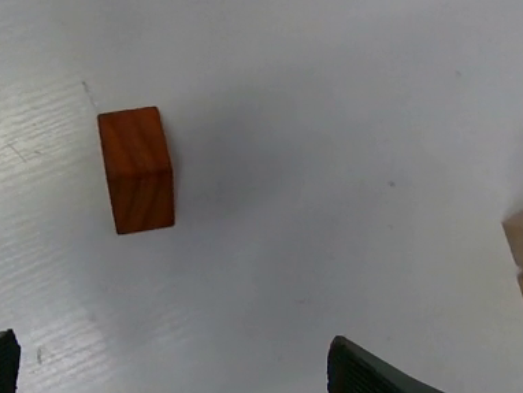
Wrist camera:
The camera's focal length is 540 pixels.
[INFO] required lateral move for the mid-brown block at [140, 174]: Left.
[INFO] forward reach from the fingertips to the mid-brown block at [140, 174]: 0.104 m.
